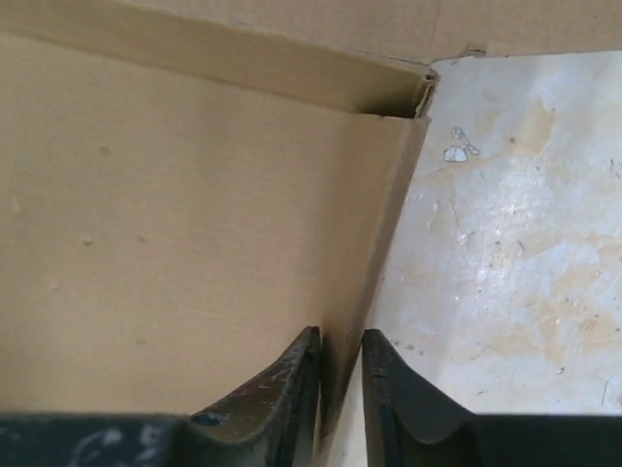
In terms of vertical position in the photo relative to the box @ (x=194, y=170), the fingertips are further down.
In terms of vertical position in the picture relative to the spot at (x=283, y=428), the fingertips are further up.
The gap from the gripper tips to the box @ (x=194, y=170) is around 8.6 centimetres.
